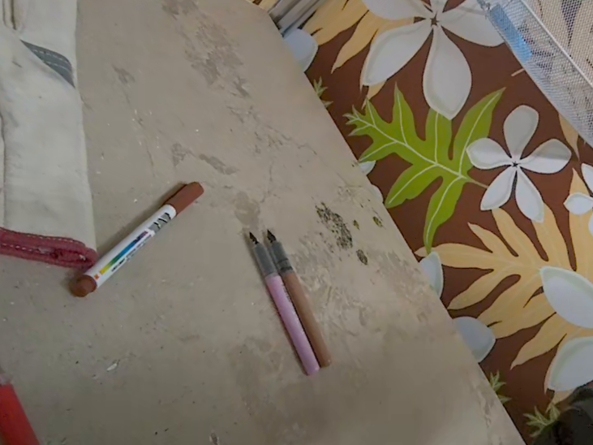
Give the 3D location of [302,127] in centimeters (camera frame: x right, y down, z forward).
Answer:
(1.4, -10.6, 68.4)

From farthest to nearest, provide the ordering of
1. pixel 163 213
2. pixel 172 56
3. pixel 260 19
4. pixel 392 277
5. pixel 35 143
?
pixel 260 19, pixel 392 277, pixel 172 56, pixel 163 213, pixel 35 143

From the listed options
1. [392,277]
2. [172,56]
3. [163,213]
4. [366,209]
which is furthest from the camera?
[366,209]

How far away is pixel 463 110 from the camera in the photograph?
745 mm

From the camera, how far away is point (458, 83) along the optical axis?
747mm

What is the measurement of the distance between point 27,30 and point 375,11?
0.518 metres

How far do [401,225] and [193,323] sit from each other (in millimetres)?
476

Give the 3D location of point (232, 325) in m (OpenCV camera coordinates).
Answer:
(-0.038, 0.068, 0.416)

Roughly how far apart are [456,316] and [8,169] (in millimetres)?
578

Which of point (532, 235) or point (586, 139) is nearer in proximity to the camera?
point (586, 139)

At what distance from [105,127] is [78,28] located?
9.3cm

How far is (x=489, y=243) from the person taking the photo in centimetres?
73.0

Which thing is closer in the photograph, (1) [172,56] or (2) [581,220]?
(1) [172,56]

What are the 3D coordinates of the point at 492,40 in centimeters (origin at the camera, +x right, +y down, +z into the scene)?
(27.0, -23.8, 71.7)

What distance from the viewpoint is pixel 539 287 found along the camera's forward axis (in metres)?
0.691

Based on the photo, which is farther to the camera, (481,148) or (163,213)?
(481,148)

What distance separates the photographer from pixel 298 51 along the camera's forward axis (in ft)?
2.937

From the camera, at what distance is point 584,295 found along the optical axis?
0.655 metres

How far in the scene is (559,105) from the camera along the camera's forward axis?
606 mm

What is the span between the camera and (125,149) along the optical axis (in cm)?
44.7

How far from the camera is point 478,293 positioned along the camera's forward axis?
2.438 ft

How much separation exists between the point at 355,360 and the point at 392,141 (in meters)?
0.403

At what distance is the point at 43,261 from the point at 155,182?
0.378ft
